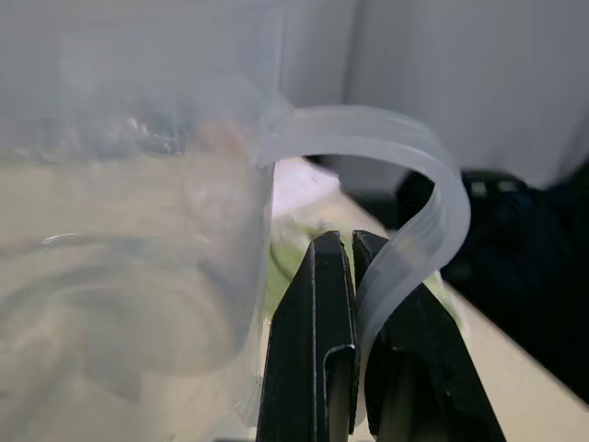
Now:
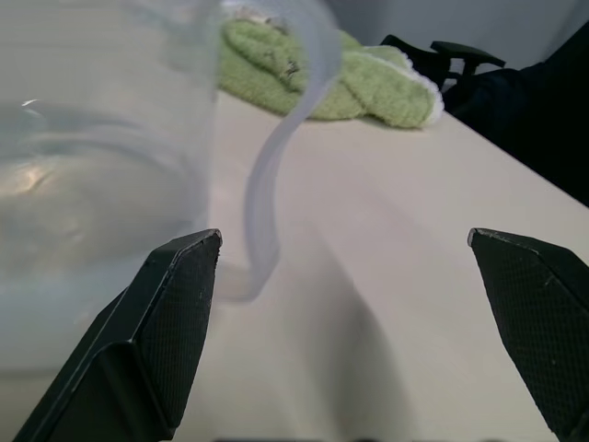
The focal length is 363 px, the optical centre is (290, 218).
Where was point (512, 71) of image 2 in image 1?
[534, 187]
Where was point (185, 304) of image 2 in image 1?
on the gripper
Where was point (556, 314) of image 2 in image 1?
on the gripper
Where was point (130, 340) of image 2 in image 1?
on the gripper
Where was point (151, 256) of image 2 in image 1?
on the gripper
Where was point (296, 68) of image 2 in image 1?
hidden
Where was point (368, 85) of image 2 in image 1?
hidden
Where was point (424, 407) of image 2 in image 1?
out of view
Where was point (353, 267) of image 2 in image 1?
out of view
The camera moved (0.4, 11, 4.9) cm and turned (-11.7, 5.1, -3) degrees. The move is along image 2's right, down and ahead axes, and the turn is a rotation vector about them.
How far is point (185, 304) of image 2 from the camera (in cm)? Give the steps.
In image 1: it moves with the camera, so can't triangulate
Depth by eye ≈ 7.5 cm
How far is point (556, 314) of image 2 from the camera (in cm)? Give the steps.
In image 1: it moves with the camera, so can't triangulate
Depth by eye ≈ 6.8 cm
